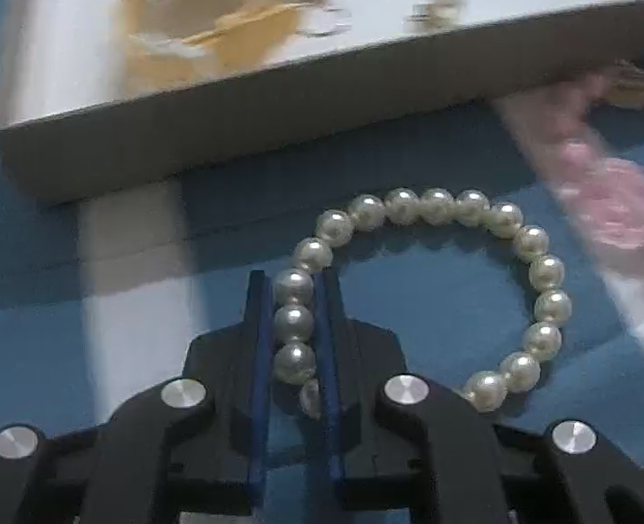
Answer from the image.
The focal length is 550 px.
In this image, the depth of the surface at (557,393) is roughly 120mm.
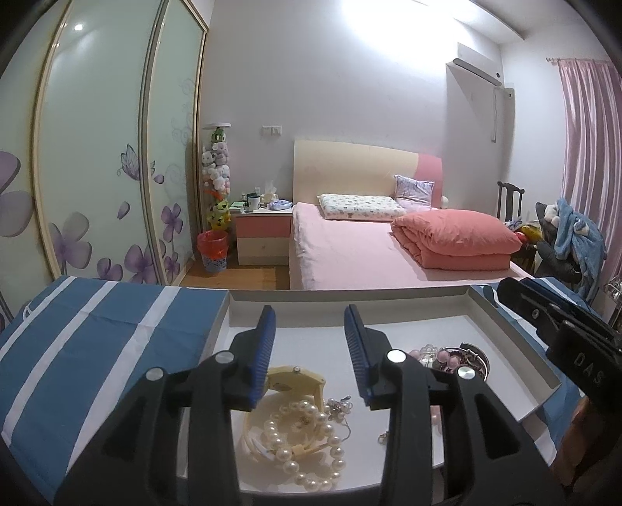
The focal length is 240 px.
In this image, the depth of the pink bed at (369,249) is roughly 1262mm.
